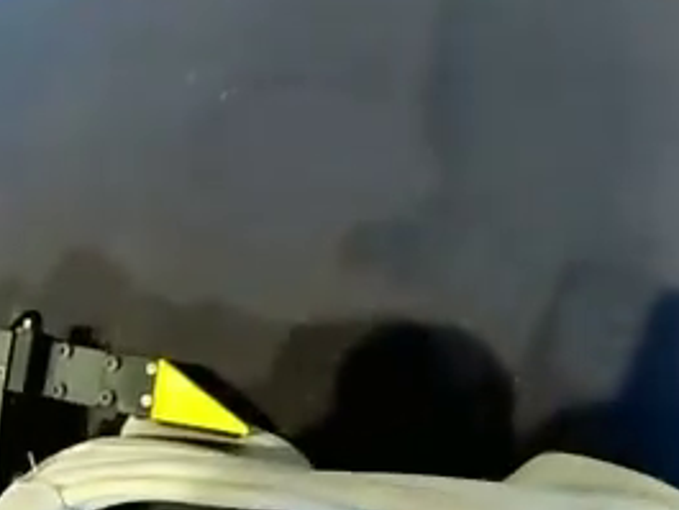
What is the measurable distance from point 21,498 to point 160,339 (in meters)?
0.11

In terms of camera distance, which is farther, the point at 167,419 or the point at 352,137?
the point at 352,137

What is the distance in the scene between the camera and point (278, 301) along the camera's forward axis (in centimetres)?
22.2

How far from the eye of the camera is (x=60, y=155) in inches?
9.83

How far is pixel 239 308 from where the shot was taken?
22.3 cm

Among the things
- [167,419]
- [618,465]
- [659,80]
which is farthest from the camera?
[659,80]

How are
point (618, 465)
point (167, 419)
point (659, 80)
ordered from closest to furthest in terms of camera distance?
point (167, 419), point (618, 465), point (659, 80)

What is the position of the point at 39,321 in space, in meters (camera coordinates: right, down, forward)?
(-0.114, 0.016, 0.181)

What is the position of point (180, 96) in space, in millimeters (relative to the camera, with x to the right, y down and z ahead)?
(-79, -81, 251)

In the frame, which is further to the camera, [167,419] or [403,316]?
[403,316]

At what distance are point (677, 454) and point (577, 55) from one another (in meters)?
0.20

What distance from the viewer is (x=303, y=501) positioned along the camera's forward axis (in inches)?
5.21

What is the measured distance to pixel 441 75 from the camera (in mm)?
244

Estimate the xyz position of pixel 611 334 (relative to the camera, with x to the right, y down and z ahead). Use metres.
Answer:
(0.116, 0.031, 0.209)

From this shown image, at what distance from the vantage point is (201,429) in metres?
0.17

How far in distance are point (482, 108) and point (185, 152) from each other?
13.5cm

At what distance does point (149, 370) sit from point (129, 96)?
0.15 meters

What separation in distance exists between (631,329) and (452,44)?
160 mm

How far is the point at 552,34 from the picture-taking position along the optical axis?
9.82 inches

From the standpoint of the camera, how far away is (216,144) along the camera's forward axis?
0.794ft

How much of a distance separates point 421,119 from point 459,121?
1.7 cm

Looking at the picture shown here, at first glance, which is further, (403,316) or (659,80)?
(659,80)

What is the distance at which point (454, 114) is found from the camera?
23.9 centimetres
